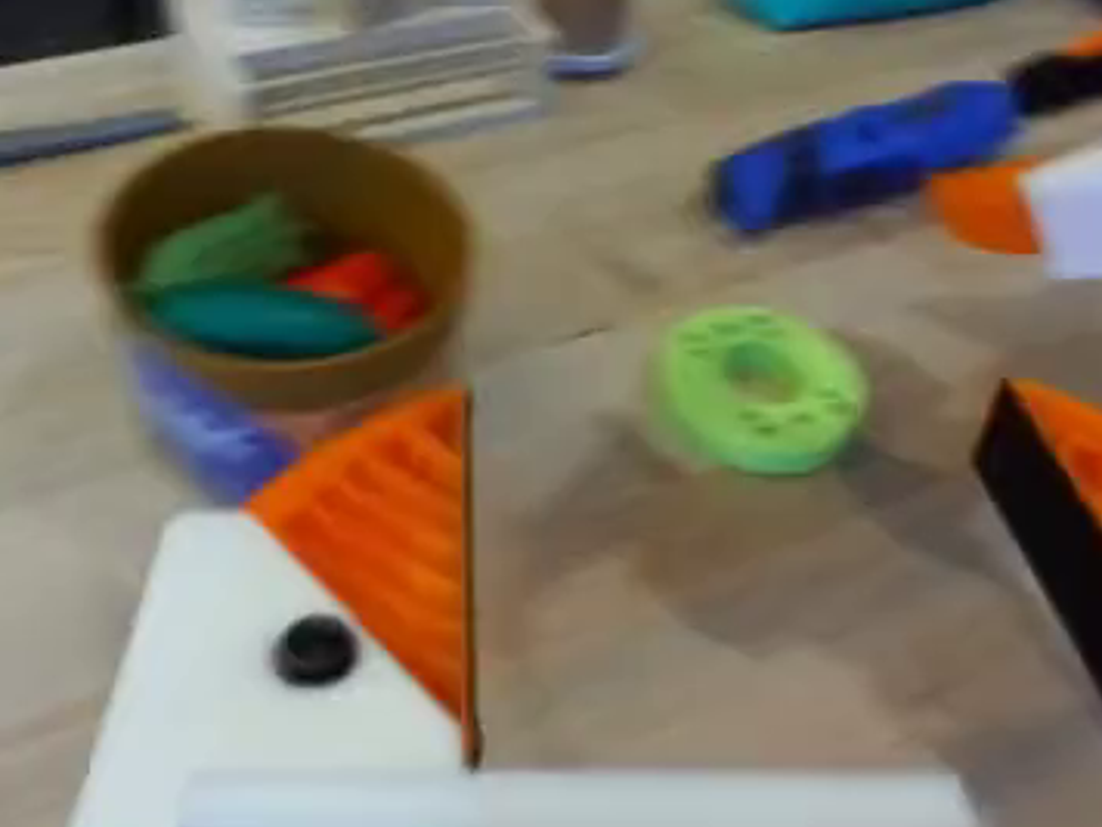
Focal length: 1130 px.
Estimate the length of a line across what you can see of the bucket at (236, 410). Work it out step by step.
Physical size ≈ 14.1 cm
Edge pixels: (128, 373), (441, 179)
Size in the image = √((441 - 128)² + (373 - 179)²) = 368 px
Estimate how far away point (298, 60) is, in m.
0.590
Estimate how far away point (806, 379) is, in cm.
49.5
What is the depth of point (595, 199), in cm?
60.2
